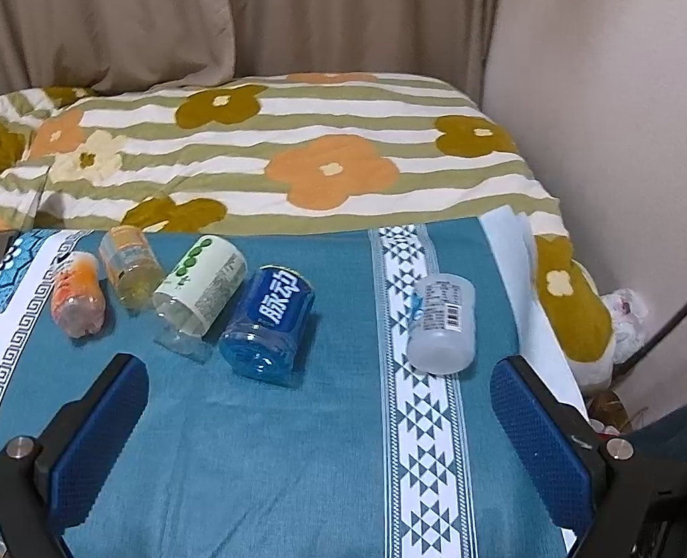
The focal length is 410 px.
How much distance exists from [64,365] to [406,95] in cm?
113.8

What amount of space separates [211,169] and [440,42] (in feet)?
3.35

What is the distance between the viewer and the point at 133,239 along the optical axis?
0.40 metres

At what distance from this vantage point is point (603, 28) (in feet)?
2.19

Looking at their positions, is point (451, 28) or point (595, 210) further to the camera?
point (451, 28)

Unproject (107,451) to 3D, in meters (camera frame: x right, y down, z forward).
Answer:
(-0.055, 0.043, 0.080)

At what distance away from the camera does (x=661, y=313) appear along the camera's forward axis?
2.126 feet

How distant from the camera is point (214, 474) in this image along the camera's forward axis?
0.971ft

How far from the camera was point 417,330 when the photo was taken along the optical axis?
1.115ft

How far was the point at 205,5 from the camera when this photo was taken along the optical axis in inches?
39.63

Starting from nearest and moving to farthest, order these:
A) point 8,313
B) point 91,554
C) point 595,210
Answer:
1. point 91,554
2. point 8,313
3. point 595,210

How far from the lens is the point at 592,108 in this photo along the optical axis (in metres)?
0.79

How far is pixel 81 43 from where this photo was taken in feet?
3.75

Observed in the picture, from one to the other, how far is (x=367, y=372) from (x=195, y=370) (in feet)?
0.52

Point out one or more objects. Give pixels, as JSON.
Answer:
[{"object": "wall", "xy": [649, 23]}]

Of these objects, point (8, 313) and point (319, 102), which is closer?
point (8, 313)

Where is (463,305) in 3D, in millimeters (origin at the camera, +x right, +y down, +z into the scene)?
(104, 24, 346)

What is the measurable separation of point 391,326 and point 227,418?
178 millimetres
